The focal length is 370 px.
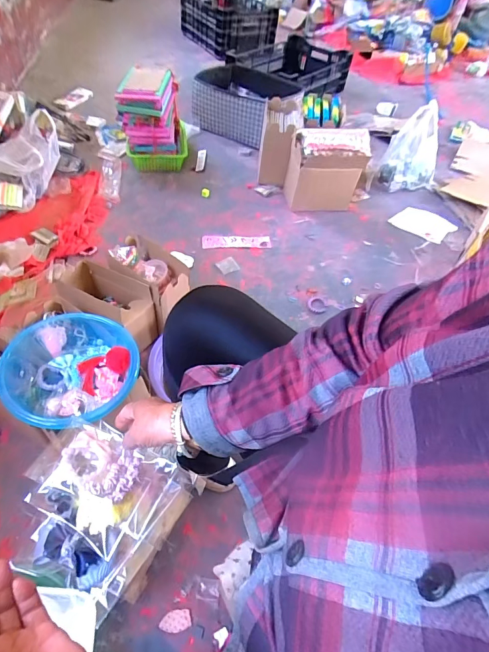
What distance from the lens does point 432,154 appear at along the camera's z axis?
167.2 centimetres

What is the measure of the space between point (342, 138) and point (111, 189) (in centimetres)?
84.8

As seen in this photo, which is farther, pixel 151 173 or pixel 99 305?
pixel 151 173

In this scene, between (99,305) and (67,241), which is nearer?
(99,305)

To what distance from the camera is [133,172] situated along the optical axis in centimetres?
160.3

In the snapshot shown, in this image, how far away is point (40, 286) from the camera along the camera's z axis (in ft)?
3.48

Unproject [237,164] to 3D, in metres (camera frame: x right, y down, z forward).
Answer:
(-0.041, -0.704, 1.719)

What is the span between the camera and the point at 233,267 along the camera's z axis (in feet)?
4.12

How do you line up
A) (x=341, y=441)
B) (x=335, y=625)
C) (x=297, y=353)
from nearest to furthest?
1. (x=335, y=625)
2. (x=341, y=441)
3. (x=297, y=353)

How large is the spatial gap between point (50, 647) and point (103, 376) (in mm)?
444

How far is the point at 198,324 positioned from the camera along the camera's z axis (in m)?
0.46

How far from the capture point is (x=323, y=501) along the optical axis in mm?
230

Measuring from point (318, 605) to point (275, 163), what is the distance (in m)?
1.54

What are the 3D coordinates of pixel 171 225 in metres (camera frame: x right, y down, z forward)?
(-0.275, -0.363, 1.387)

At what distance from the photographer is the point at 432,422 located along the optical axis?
0.19 m

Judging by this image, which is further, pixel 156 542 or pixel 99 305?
pixel 99 305

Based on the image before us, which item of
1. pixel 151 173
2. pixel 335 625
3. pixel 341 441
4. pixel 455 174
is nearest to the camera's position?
pixel 335 625

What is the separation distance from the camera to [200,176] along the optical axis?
163.7 centimetres

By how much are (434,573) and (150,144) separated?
65.38 inches

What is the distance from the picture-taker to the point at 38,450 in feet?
2.44

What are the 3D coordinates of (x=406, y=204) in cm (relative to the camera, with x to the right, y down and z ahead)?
(64.7, -48.1, 161.5)

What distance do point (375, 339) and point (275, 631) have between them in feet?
0.78

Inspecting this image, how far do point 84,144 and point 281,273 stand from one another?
1.13 metres
